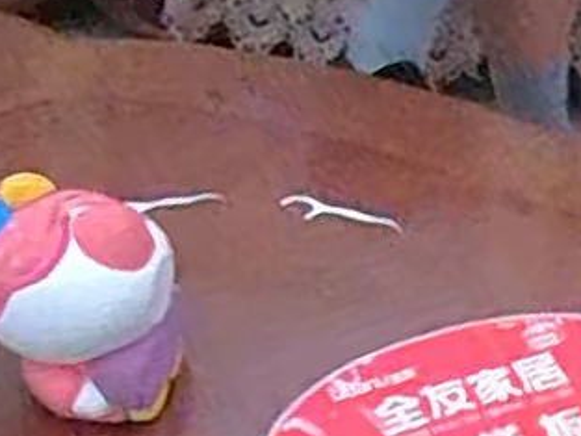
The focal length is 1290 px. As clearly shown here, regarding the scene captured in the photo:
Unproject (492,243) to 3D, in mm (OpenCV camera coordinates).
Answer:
(116, 15, 741)

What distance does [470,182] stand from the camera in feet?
2.567

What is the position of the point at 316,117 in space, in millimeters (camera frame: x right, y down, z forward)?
(17, -64, 825)

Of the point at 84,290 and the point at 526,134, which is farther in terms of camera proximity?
the point at 526,134

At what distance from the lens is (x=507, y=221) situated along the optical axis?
749mm

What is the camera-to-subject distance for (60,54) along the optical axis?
922mm

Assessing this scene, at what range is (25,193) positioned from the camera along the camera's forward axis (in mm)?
606

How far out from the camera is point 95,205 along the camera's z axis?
1.999 feet

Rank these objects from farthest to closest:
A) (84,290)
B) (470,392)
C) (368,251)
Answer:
(368,251) → (470,392) → (84,290)

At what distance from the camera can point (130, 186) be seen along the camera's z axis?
774 millimetres

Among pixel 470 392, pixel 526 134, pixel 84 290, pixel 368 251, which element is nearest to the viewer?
pixel 84 290

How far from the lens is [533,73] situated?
1472mm

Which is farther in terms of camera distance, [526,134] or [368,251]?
[526,134]

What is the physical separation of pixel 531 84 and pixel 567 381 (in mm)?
870

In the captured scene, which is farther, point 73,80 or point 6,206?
point 73,80

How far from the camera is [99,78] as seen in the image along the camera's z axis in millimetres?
875

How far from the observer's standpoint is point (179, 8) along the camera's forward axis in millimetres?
1594

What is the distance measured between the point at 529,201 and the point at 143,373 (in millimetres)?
270

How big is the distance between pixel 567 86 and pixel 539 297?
850 mm

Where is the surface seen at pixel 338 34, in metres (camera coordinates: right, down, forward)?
(0.059, -0.225, 1.570)

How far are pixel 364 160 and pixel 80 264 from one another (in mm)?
270

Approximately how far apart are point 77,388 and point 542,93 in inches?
38.46

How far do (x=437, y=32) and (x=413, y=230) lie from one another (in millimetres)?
533
